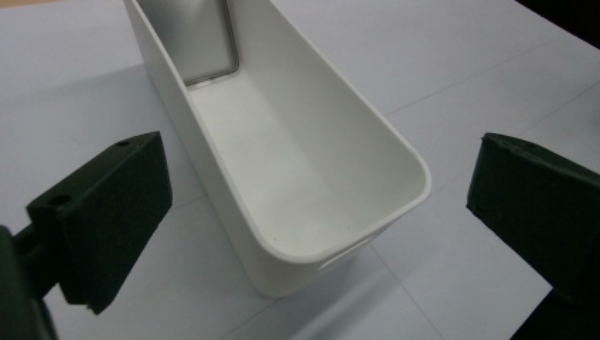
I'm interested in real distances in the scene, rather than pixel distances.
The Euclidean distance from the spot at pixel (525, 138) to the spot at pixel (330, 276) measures 0.284m.
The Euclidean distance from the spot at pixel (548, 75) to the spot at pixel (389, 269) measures 0.398m.
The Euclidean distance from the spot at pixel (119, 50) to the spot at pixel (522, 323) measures 0.423m.
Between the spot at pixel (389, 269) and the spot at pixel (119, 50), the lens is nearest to the spot at pixel (389, 269).
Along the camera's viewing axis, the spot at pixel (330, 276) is 0.214m out.
